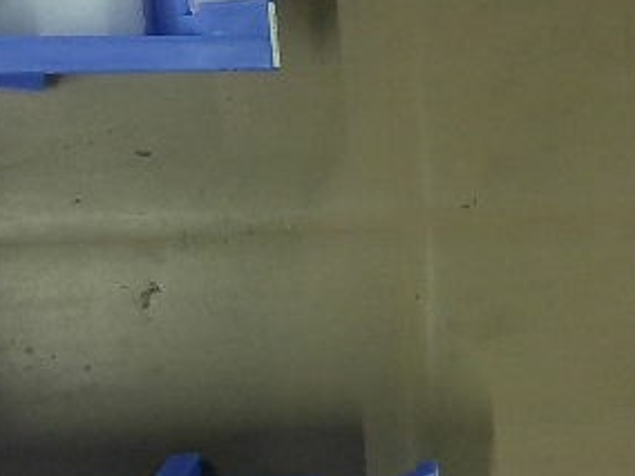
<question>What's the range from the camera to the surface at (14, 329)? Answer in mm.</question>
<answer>465 millimeters</answer>
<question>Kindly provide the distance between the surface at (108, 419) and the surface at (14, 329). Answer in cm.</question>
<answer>5.7 centimeters</answer>
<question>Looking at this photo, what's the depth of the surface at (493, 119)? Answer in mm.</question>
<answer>439 millimeters</answer>
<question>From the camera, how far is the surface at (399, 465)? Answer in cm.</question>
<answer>45.8 centimeters</answer>
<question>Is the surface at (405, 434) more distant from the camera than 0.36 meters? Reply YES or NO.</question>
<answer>YES</answer>
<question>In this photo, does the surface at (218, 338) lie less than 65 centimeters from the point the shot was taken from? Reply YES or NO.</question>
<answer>YES</answer>
